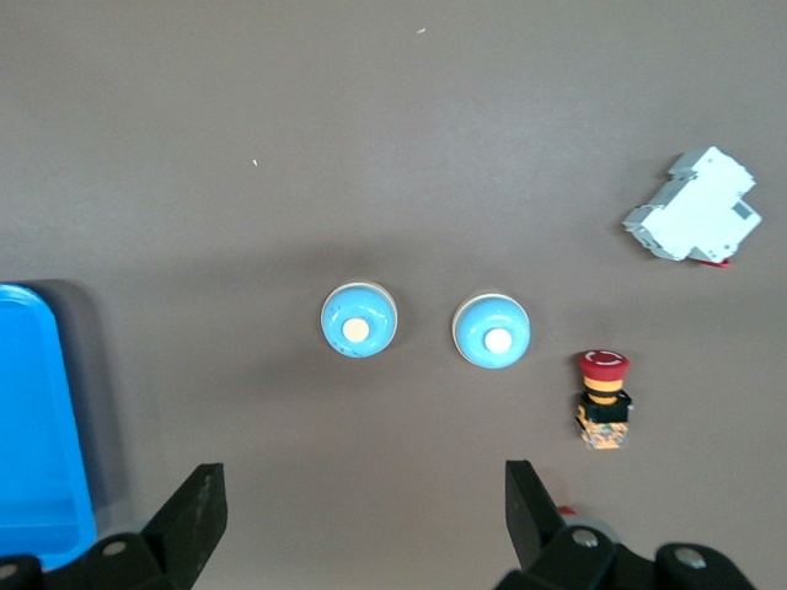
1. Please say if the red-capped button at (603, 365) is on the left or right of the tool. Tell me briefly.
Right, as far as I can tell.
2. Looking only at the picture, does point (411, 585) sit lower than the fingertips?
Yes.
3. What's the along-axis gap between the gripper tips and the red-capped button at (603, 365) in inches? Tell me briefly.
8 inches in the pointing direction.
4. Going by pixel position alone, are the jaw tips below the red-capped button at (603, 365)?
Yes.
